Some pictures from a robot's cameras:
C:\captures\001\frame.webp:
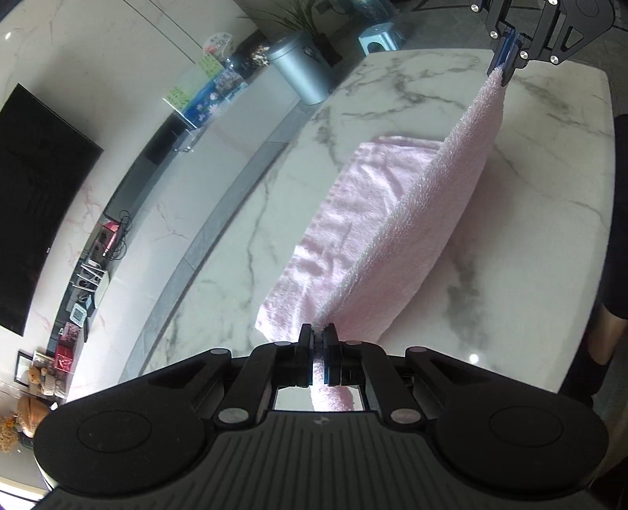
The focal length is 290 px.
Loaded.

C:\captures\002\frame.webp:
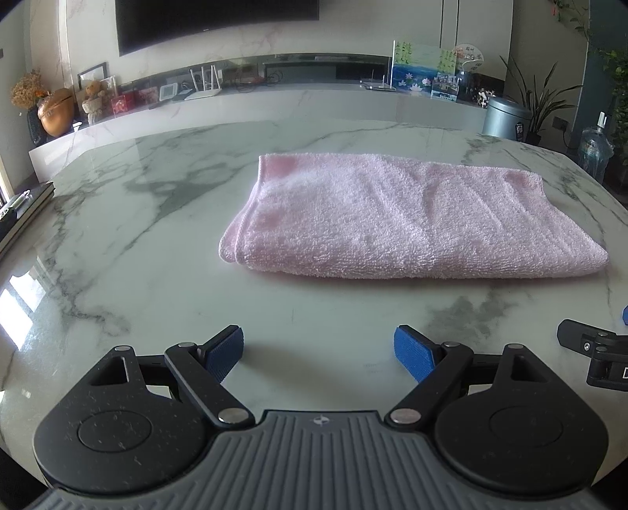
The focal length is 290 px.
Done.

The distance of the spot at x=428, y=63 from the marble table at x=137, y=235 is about 167.1cm.
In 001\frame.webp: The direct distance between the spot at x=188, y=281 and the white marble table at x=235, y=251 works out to 92.6cm.
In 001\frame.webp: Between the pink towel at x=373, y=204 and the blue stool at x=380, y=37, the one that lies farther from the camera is the blue stool.
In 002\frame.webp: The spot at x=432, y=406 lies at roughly 6.3cm from the camera.
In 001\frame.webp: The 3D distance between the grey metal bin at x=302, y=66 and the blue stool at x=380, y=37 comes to 48.6cm.
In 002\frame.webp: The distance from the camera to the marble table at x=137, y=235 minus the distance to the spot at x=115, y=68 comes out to -96.9cm.
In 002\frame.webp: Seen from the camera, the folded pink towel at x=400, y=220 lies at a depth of 20.8cm.
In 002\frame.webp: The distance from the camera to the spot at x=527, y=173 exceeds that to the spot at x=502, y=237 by 8.5cm.
